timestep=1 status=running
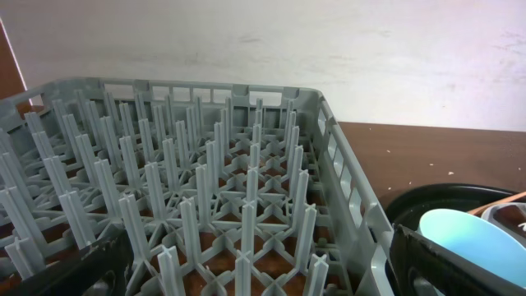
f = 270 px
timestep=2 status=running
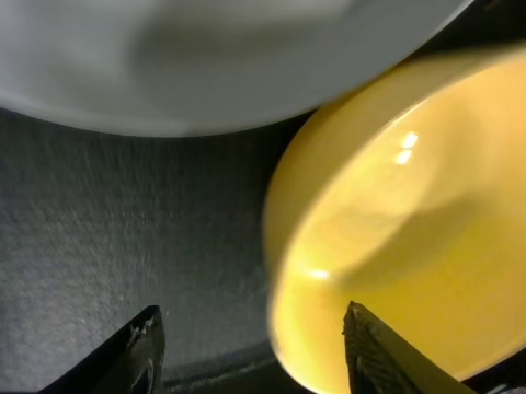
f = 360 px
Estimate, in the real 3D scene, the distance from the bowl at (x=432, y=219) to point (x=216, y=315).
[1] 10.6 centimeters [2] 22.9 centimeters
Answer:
1
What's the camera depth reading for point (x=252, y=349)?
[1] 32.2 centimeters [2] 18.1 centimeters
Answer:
2
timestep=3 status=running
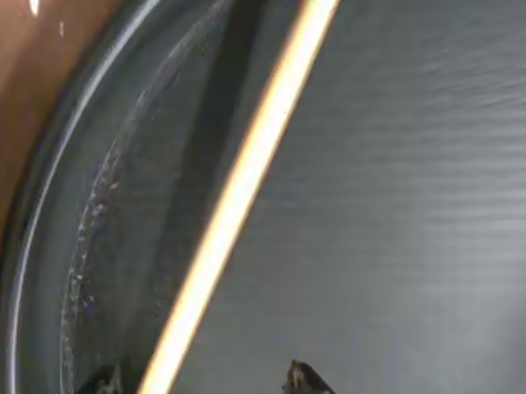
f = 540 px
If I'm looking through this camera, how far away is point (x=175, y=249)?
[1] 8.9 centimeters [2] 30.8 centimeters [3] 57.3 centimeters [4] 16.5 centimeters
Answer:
4
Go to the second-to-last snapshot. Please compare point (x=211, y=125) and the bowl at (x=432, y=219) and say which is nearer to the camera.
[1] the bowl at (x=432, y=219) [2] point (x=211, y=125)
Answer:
2
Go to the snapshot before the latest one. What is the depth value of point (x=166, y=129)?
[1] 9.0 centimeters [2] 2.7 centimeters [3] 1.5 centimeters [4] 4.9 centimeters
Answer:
1
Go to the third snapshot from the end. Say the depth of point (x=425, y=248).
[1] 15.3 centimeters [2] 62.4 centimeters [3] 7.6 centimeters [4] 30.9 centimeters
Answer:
3
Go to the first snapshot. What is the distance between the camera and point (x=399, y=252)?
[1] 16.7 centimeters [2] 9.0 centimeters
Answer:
2
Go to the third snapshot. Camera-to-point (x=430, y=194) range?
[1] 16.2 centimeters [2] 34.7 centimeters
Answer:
1
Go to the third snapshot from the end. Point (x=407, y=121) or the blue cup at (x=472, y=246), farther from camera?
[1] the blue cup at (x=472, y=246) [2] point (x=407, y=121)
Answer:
2
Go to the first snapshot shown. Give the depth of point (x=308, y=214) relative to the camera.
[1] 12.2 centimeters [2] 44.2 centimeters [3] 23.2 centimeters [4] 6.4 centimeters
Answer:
3
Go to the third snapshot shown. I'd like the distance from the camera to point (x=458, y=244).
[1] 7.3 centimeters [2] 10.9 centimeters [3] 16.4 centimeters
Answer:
3
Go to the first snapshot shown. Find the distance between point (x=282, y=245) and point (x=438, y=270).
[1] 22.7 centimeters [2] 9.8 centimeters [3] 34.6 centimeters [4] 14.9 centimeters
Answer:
1
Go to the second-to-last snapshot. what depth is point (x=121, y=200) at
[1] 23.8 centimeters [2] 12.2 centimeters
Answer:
2
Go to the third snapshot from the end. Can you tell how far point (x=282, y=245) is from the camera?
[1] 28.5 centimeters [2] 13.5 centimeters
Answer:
1
